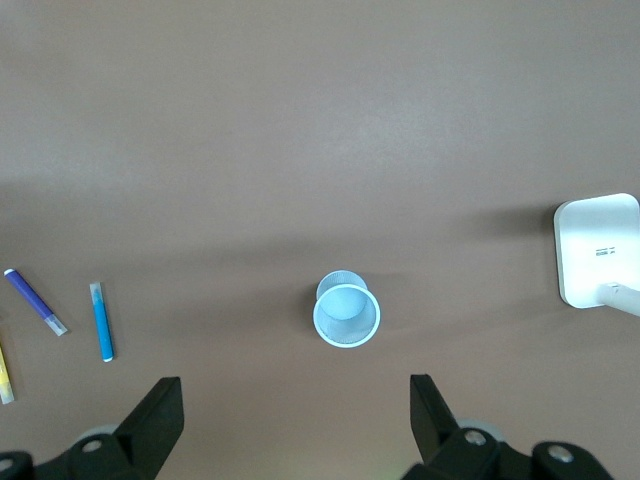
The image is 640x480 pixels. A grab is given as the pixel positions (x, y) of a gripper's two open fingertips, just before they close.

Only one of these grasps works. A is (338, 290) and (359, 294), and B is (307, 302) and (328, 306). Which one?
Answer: B

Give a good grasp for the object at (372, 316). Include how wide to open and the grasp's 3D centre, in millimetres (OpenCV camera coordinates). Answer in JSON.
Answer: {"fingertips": [[356, 309], [391, 309]], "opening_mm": 49, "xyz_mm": [73, 96, 543]}

